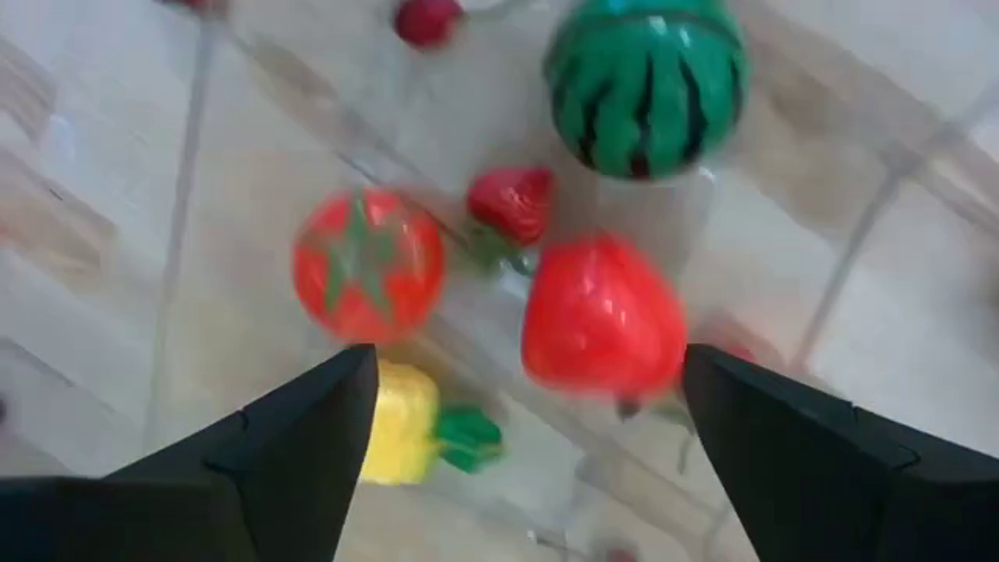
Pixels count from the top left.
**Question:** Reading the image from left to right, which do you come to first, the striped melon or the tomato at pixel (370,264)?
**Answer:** The tomato

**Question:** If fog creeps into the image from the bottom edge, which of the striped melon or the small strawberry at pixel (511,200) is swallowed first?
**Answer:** The small strawberry

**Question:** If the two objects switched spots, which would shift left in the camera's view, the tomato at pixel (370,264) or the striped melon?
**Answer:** The striped melon

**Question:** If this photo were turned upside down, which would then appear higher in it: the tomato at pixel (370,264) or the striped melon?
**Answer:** The tomato

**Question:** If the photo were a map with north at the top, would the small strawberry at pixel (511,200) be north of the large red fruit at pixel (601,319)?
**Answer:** Yes

